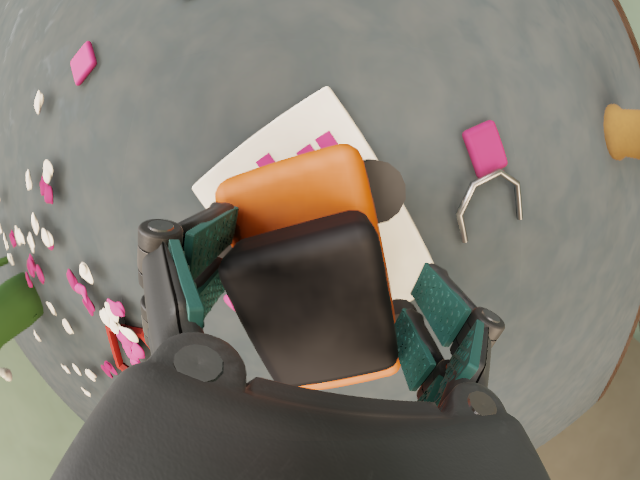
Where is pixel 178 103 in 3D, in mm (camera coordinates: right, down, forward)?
(-122, -118, 176)

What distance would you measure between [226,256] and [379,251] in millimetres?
61

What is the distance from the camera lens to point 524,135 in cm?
17.8

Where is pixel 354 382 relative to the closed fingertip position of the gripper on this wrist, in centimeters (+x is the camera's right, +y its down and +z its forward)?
(2.4, 7.9, 3.4)

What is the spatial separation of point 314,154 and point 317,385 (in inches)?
5.94

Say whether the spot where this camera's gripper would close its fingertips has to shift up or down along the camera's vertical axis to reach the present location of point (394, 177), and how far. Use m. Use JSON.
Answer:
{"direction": "up", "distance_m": 0.056}

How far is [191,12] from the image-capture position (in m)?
0.145

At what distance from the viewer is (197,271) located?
0.088 metres

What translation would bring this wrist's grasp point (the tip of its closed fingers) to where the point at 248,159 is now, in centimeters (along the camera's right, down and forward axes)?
(-5.7, -8.5, 6.0)

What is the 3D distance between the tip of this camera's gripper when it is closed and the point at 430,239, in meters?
0.132

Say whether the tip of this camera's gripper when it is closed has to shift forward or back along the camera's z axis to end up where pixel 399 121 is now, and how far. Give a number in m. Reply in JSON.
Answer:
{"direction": "forward", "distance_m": 0.054}

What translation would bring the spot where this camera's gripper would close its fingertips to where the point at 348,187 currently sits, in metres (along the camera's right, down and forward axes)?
(0.012, -0.047, -0.010)

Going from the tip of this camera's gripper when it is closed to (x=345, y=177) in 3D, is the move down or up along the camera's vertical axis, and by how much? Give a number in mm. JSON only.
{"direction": "up", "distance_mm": 51}

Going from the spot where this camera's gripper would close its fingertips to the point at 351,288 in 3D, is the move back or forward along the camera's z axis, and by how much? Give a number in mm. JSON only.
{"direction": "back", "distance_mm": 31}

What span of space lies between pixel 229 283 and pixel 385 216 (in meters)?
0.089

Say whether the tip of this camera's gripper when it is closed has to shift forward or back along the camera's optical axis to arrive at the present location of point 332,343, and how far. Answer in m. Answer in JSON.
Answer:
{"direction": "back", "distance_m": 0.021}

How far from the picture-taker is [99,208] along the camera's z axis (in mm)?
206

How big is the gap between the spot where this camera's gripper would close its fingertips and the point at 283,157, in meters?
0.108

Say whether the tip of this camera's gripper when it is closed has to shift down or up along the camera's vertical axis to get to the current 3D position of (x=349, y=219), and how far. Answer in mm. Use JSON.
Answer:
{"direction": "up", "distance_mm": 30}

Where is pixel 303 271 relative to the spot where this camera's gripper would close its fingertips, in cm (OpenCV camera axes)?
(-0.7, -1.1, -3.3)
